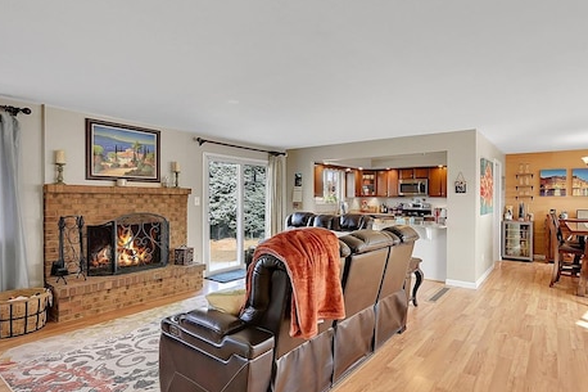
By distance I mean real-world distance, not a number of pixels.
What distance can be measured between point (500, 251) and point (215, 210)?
20.3 ft

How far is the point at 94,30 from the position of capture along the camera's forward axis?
236 centimetres

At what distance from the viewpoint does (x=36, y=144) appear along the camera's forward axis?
429cm

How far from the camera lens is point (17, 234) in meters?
3.99

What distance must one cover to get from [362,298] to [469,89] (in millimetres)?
2235

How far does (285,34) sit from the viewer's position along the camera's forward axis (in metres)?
2.24

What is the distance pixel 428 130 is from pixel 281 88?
9.19ft

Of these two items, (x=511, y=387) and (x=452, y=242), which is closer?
(x=511, y=387)

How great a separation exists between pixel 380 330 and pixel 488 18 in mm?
2541

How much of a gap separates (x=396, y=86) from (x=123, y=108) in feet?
10.6

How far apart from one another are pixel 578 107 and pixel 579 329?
2451 millimetres

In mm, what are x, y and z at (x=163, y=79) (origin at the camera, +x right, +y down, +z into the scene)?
(-1152, -1052, 3248)

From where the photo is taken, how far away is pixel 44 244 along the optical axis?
4.26 metres

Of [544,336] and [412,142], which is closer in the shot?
[544,336]

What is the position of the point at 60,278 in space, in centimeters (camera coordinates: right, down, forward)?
(-268, 97, 428)

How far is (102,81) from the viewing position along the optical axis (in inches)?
134

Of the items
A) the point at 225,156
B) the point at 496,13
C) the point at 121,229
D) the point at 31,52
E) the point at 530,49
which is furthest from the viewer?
the point at 225,156

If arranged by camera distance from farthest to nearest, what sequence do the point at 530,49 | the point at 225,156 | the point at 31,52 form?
the point at 225,156, the point at 31,52, the point at 530,49

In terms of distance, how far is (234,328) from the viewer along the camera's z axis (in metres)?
1.85

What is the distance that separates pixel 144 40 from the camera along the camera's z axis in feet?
8.12

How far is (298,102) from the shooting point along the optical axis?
3796 mm

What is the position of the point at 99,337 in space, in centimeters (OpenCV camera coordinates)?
(-187, 138, 351)

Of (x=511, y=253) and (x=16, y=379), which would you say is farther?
(x=511, y=253)
